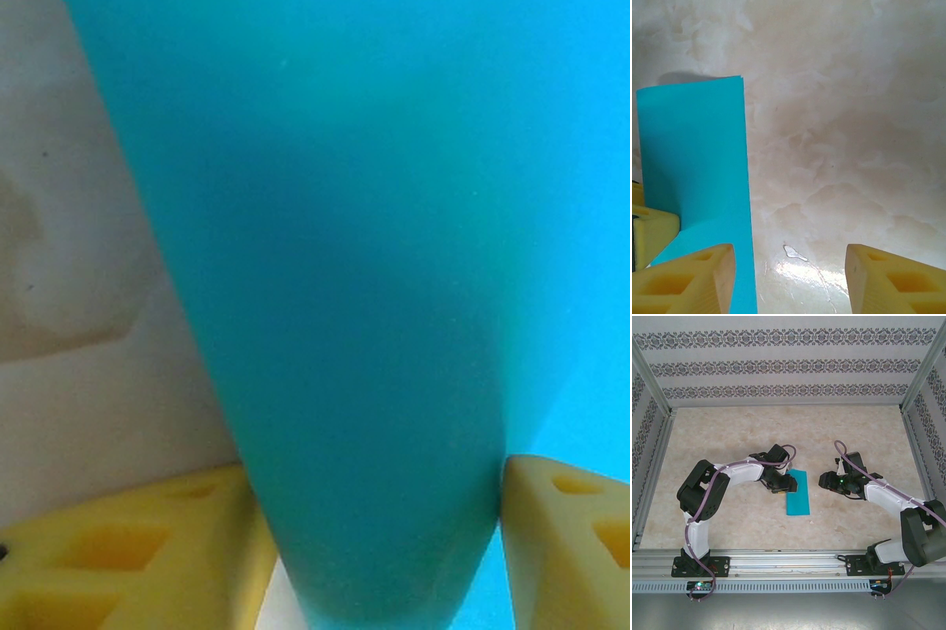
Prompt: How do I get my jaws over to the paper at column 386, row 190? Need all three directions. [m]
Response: 0.001 right, then 0.046 up, then 0.002 forward

